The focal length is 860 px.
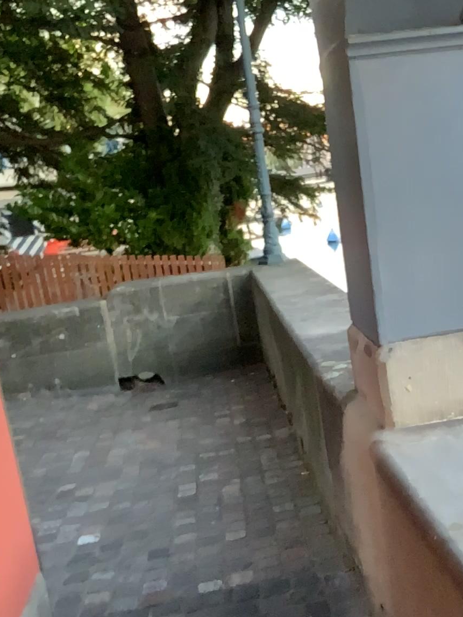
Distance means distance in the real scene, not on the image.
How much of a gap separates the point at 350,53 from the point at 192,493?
2.48m

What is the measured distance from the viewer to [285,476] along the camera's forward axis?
4.04 m

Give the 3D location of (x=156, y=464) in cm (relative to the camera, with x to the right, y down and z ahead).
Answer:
(-39, 82, 453)

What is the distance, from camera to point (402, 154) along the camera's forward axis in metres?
2.10

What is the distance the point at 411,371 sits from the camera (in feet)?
7.13

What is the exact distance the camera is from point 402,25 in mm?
2006

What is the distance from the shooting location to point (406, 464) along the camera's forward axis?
1877mm

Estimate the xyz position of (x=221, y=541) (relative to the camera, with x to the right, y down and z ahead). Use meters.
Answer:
(-0.04, 0.92, 3.36)

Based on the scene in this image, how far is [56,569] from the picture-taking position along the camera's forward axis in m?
3.23

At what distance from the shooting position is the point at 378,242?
2.14 m

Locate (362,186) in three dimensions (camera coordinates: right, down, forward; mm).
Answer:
(325, -301, 2149)

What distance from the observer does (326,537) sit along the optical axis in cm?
321

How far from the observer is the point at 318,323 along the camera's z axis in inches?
154
